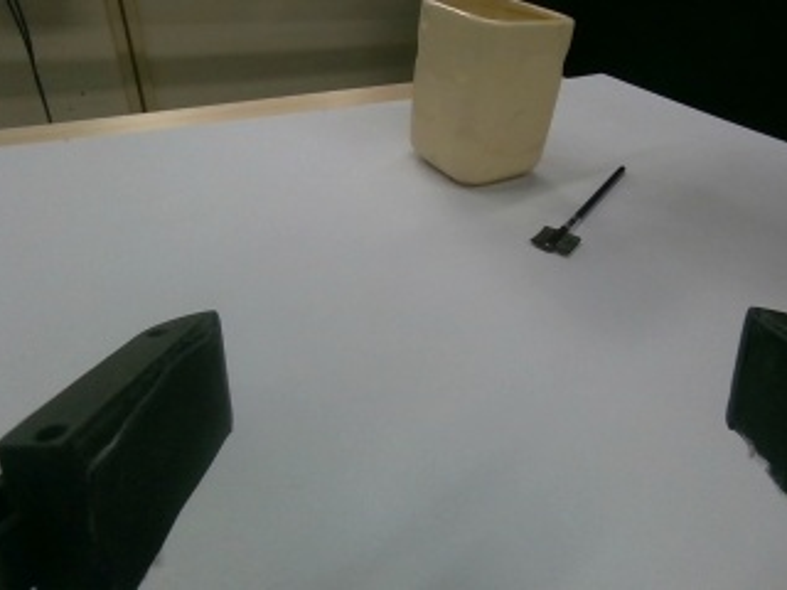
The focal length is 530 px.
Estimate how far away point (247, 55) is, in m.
1.468
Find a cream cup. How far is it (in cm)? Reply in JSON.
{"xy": [490, 89], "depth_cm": 33.4}
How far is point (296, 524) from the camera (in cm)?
17.1
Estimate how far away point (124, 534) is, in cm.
6.3
